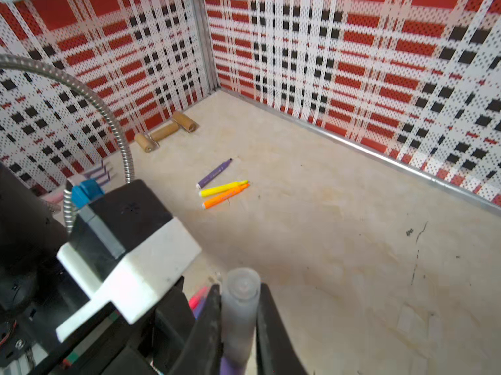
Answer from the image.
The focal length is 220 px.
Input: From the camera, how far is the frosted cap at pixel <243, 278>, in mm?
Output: 83 mm
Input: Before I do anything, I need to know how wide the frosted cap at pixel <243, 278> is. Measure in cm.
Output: 1.3 cm
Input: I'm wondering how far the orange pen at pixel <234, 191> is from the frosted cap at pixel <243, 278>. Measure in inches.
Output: 18.2 in
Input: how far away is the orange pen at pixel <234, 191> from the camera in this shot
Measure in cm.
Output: 54.6 cm
